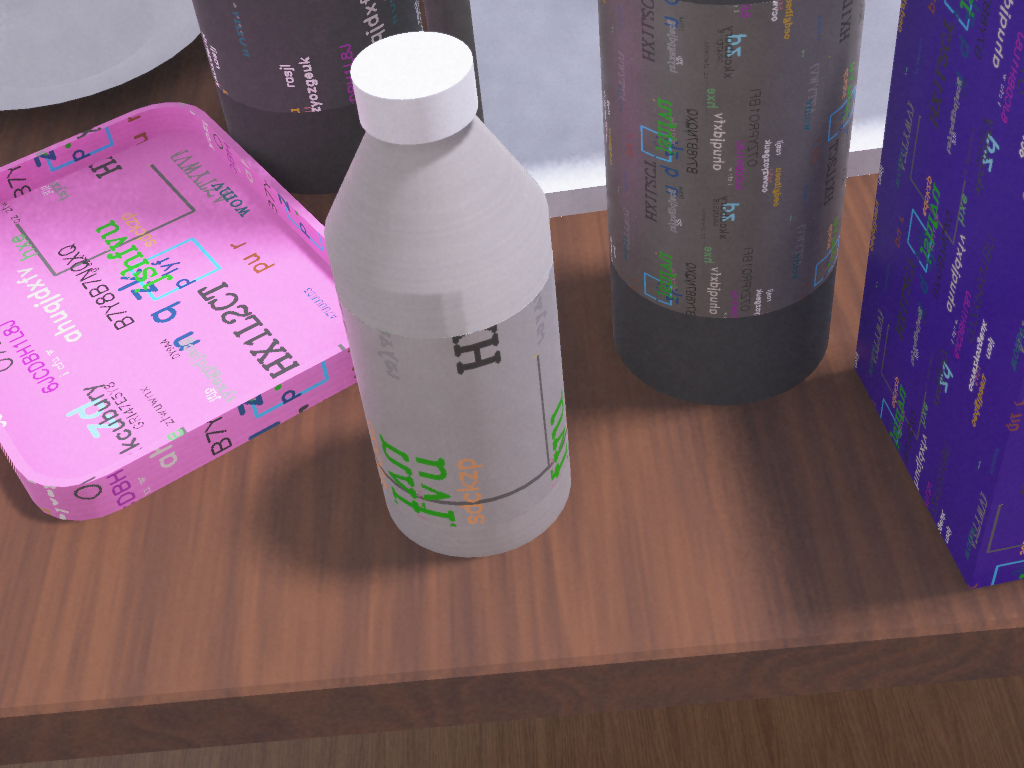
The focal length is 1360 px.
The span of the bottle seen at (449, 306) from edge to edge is 6 cm.
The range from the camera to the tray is 51 cm.
